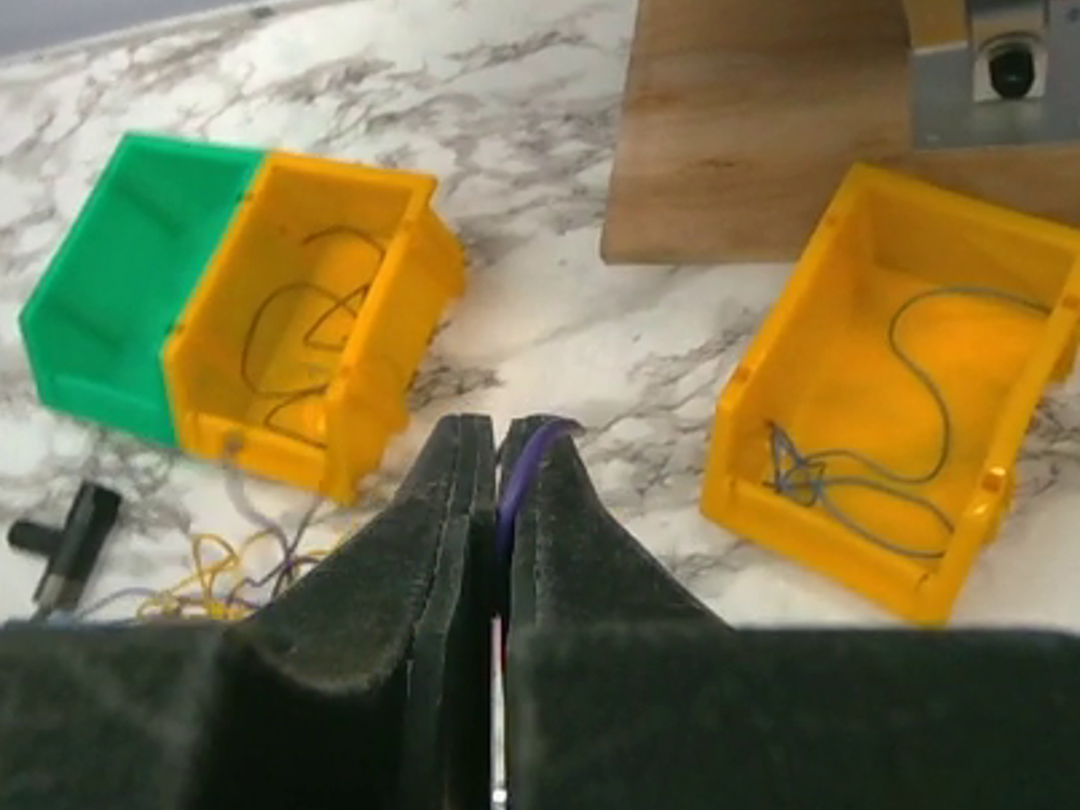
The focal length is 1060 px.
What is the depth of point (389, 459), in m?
0.602
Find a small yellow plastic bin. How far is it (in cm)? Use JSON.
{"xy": [933, 304], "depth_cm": 54.1}
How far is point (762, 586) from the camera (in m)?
0.505
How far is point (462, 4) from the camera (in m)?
0.763
